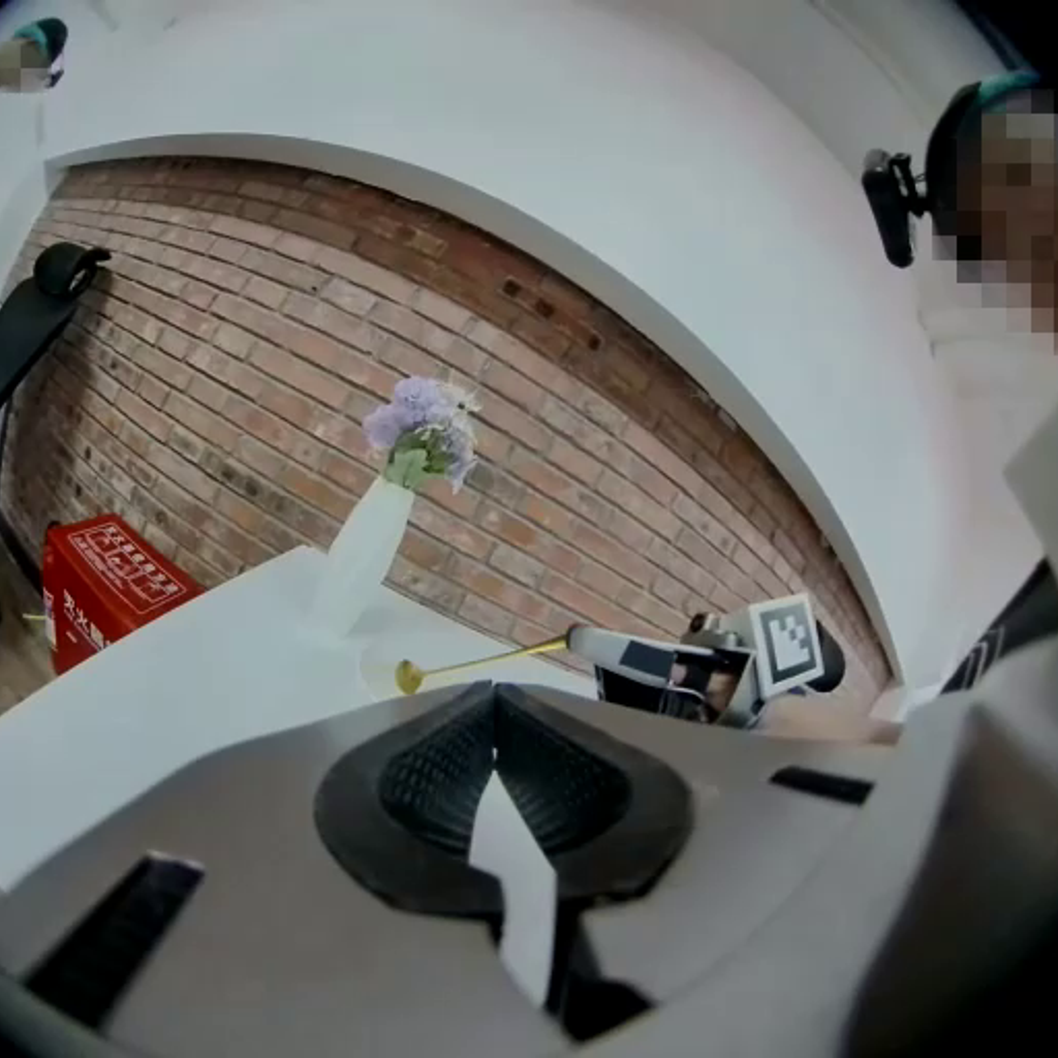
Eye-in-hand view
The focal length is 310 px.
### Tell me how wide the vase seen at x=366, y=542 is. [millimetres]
Just about 75 millimetres.

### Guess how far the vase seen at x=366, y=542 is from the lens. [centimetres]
34.5 centimetres.

